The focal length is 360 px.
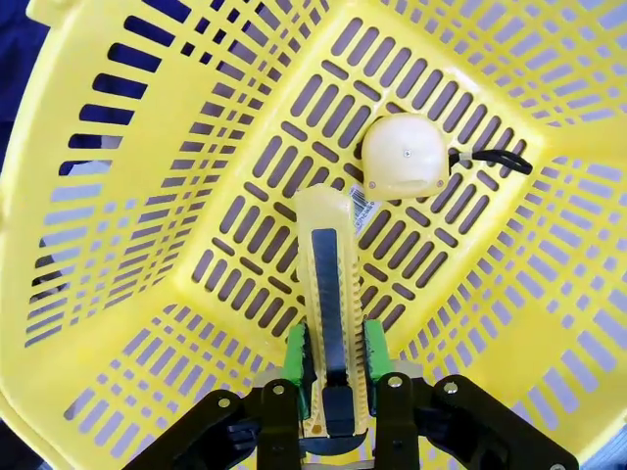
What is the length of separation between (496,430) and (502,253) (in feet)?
0.56

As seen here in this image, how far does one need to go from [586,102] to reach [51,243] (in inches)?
11.04

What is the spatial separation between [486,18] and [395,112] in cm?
10.0

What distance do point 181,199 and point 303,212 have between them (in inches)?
4.95

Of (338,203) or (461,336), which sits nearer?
(338,203)

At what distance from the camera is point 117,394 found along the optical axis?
7.35 inches

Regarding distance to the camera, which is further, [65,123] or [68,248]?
[68,248]

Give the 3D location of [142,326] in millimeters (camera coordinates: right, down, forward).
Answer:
(-127, 65, 240)

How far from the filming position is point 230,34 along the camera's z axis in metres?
0.15

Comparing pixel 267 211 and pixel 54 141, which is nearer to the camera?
pixel 54 141

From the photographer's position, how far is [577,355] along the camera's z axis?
12.4 cm

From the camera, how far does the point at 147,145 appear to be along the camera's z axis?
5.96 inches

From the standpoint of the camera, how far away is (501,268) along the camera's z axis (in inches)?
8.38

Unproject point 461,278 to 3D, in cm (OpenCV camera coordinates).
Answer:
(11.3, 2.9, 25.0)

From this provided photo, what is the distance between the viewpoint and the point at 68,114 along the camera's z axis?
97mm

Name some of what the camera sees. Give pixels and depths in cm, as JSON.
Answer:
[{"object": "tape measure", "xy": [407, 157], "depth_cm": 22.0}, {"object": "basket", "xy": [147, 196], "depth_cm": 17.9}, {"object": "utility knife", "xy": [328, 284], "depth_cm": 13.1}]

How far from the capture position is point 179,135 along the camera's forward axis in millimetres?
171

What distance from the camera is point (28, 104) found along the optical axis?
3.22 inches
